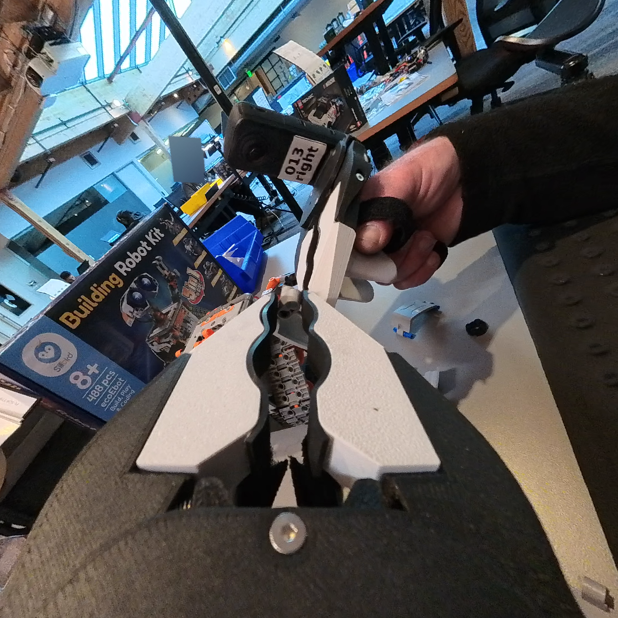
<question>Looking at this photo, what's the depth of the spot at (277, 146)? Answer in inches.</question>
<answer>About 9.5 inches</answer>
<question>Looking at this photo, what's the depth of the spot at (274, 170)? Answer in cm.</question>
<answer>About 25.8 centimeters</answer>
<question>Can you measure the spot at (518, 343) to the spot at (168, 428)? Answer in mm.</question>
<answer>About 261 millimeters</answer>
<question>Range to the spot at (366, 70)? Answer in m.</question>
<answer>About 4.272 meters</answer>
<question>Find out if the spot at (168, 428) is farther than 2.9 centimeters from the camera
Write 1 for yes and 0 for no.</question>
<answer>1</answer>
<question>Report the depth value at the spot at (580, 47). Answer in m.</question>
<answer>About 2.295 meters</answer>
